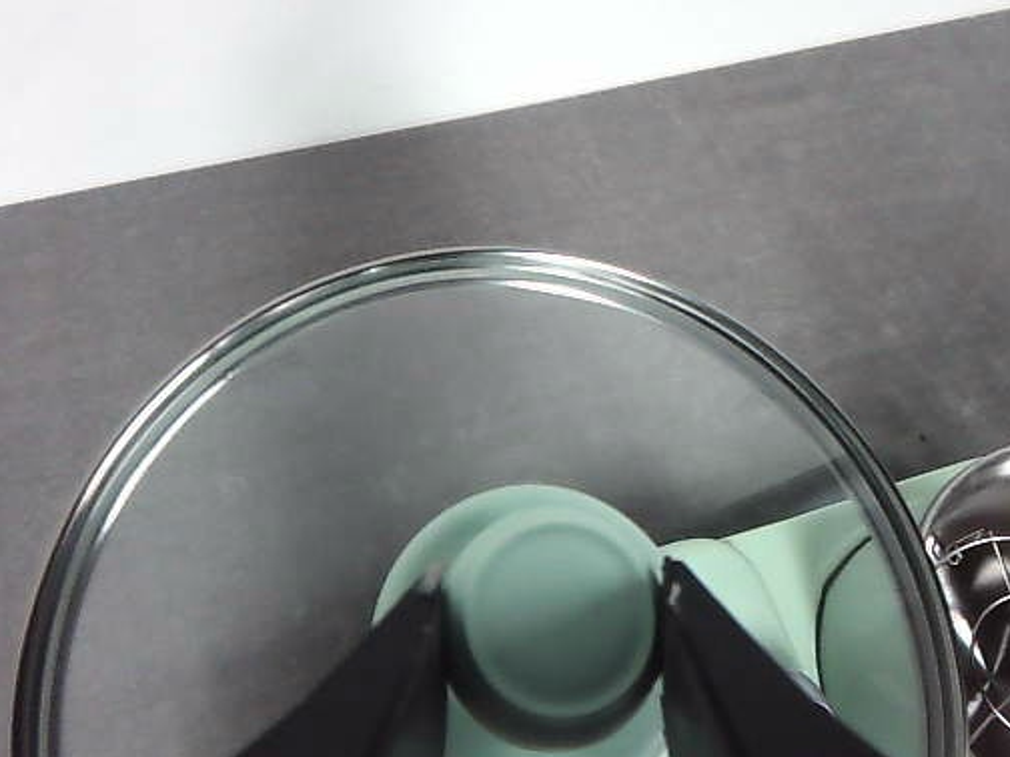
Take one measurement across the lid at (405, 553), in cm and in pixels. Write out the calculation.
Actual size: about 15.1 cm
Edge pixels: (55, 553), (922, 553)
Size in pixels = 922 - 55 = 867 px
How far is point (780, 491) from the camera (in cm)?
45.9
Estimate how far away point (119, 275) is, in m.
0.513
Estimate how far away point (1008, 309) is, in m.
0.555
